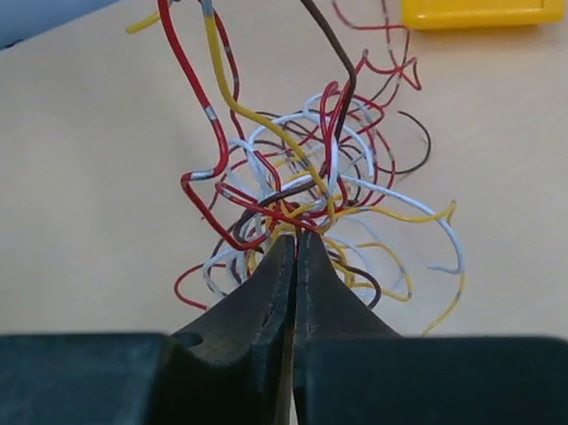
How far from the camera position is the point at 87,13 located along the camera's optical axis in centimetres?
57.3

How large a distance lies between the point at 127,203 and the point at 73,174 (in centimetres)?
6.3

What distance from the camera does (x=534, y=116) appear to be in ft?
1.104

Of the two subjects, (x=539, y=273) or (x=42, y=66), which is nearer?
(x=539, y=273)

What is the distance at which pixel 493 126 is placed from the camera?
1.115 ft

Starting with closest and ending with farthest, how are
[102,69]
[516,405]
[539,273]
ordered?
[516,405]
[539,273]
[102,69]

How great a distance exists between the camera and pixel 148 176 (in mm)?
387

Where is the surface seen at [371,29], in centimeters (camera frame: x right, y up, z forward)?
(7.6, 15.8, 42.1)

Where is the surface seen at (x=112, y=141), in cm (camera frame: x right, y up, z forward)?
(-14.0, 5.8, 41.6)

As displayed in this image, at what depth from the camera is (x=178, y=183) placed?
1.233 feet

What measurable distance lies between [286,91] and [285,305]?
33.0 centimetres

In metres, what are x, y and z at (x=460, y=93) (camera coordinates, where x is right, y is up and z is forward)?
(0.132, 0.089, 0.362)

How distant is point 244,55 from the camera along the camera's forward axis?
43.8 cm

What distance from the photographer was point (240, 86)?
41.8 centimetres

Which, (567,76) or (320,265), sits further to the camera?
(567,76)

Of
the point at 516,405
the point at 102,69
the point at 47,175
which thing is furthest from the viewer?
the point at 102,69

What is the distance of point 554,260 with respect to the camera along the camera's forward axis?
282 millimetres

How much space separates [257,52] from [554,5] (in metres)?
0.240

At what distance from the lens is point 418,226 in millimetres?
313

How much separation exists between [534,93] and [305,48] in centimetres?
18.9

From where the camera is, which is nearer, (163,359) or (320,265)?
(163,359)

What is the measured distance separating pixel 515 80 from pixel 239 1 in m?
0.273

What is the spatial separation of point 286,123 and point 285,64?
6.8 centimetres
